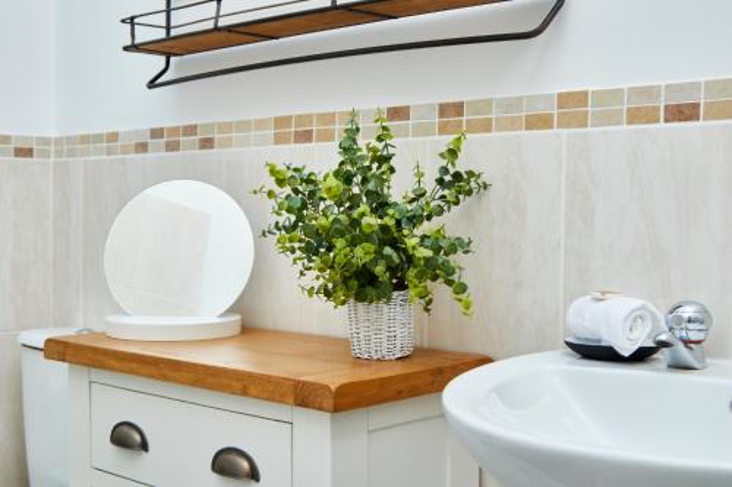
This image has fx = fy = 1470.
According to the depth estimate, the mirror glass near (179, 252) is 284 cm from the camera.
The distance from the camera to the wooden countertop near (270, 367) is 230 cm.
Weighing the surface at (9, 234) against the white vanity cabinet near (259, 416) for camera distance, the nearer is the white vanity cabinet near (259, 416).
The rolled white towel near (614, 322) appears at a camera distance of 214 cm.
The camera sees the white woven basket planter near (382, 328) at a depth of 237 cm.
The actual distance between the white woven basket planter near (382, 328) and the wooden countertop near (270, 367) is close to 20 cm.
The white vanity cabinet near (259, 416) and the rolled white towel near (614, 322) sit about 57 cm from each other.
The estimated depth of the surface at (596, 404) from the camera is 212 cm.
